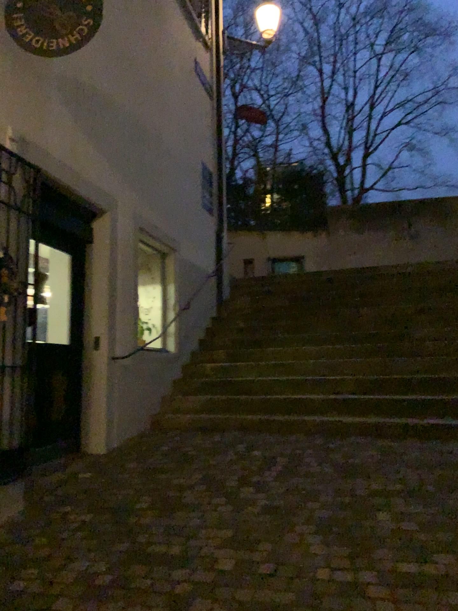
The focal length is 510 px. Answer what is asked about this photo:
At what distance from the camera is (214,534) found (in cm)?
264

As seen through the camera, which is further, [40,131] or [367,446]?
[367,446]

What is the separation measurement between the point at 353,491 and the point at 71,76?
364 cm

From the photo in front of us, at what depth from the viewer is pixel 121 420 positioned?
14.9 ft

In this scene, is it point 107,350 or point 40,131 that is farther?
point 107,350

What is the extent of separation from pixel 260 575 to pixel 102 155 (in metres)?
3.53

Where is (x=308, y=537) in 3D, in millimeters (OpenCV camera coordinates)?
(397, 1184, 2531)

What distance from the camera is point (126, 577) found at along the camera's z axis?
229 centimetres

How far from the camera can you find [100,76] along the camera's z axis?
4.53 m

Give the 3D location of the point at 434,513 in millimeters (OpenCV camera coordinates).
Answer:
(1094, 1136, 2699)

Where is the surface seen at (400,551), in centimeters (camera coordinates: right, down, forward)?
(80, 116, 234)

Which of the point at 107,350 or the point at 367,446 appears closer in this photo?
the point at 367,446

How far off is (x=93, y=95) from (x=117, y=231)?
46.0 inches

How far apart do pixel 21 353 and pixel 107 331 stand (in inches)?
51.3

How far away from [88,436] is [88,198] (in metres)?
2.01

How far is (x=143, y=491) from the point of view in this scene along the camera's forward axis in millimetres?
3318

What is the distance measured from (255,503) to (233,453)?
3.30ft

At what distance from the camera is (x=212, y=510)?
2932mm

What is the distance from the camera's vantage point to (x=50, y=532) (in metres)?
2.80

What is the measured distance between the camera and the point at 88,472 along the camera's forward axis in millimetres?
3760

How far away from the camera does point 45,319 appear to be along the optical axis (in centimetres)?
443

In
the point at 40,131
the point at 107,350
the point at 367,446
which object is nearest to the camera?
the point at 40,131

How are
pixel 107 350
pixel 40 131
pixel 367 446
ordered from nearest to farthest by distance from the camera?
pixel 40 131 < pixel 367 446 < pixel 107 350
